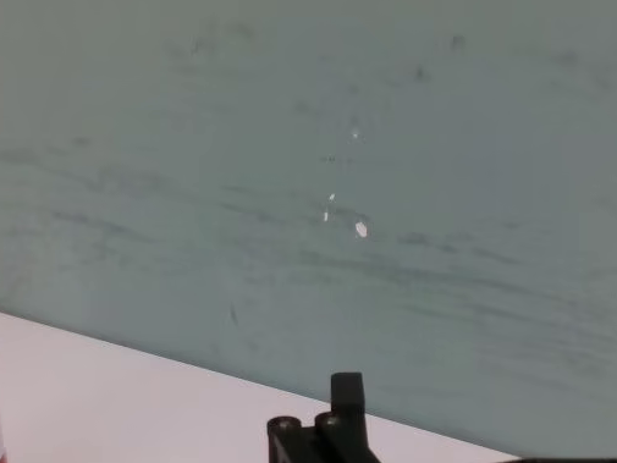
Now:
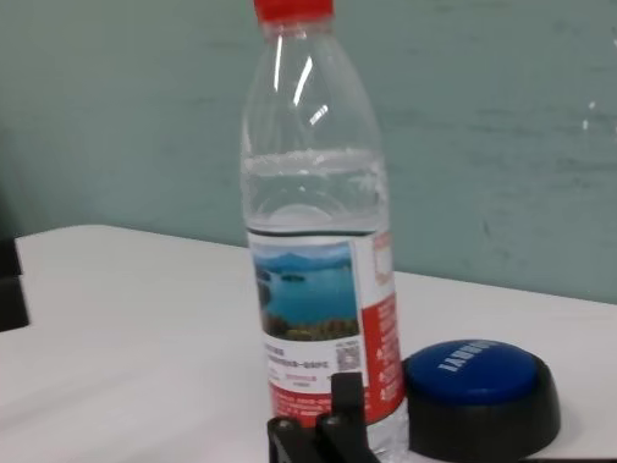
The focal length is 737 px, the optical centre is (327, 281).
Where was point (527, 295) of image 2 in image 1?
[271, 391]
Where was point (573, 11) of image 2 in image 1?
[314, 95]
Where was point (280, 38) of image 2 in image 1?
out of view
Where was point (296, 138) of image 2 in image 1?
out of view
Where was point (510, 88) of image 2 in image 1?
[254, 167]
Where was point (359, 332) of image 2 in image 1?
out of view
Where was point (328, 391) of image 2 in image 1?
out of view
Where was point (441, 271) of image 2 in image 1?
[190, 355]
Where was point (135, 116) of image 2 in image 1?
out of view
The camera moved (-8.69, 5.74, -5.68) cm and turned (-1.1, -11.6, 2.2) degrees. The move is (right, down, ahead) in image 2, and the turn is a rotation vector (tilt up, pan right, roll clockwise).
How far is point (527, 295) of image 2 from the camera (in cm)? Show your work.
In image 1: (271, 391)
Lens distortion: small
Corrected for the turn = (271, 391) rotated by (1.1, 11.6, -2.2) degrees = (425, 376)
Shift in x = 425 - 527 = -102 px
Pixels from centre = 425 - 327 = 98 px
Depth = (focal length × move right - pixels from centre × move ahead) / shift = (737 × (-8.69) - 98 × (-5.68)) / (-102) = (-6404.53 - (-556.64)) / (-102) = -5847.89 / (-102) = 57.3 cm
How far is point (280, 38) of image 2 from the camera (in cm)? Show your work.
In image 1: out of view, so can't triangulate
Estimated depth ≈ 29.7 cm
